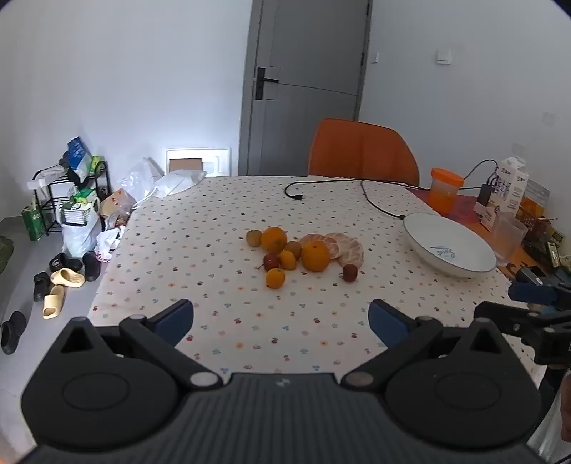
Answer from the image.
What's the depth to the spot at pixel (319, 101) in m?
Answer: 1.75
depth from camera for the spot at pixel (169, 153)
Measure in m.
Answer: 1.69
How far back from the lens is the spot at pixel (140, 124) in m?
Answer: 1.55
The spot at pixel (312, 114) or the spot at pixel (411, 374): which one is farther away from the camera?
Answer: spot at pixel (312, 114)
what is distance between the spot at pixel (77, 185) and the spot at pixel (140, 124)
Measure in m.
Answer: 0.62
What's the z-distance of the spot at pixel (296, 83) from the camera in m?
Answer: 1.65
